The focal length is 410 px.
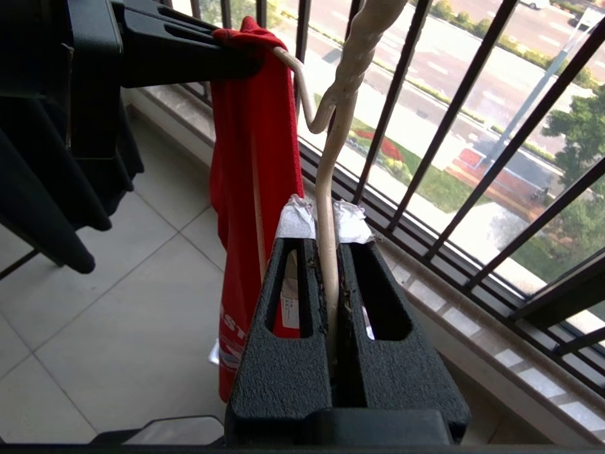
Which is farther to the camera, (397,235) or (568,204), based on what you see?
(397,235)

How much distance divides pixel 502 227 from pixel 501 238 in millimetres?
34

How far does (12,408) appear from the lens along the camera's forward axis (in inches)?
43.94

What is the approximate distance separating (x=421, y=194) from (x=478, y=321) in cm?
36.5

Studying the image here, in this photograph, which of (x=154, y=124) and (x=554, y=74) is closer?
(x=554, y=74)

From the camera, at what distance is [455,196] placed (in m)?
0.967

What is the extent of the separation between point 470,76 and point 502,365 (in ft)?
2.313

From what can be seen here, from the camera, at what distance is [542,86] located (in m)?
0.682

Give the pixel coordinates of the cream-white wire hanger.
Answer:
(326,207)

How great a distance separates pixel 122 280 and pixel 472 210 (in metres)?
1.046

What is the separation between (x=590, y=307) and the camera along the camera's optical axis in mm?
858

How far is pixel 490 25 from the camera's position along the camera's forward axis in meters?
0.674

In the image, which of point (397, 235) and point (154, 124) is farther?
point (154, 124)

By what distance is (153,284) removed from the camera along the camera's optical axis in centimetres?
128.4

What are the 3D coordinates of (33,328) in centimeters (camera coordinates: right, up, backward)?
(-82.7, -31.3, -122.0)

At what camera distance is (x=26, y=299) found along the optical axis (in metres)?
1.262

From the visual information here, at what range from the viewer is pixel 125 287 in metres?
1.276

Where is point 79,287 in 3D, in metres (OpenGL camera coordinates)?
(-0.709, -0.194, -1.277)
